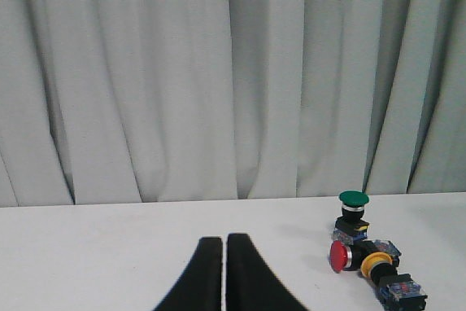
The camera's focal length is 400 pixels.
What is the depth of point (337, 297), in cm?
46.9
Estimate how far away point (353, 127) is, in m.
0.65
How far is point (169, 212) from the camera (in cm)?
68.4
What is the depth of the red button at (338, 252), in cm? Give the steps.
Real span ≈ 3.7 cm
Edges: (338, 241), (338, 271)
Apparent span = 271 - 241 = 30 px
Distance = focal length * real span / apparent span = 400 * 3.7 / 30 = 49.3 cm
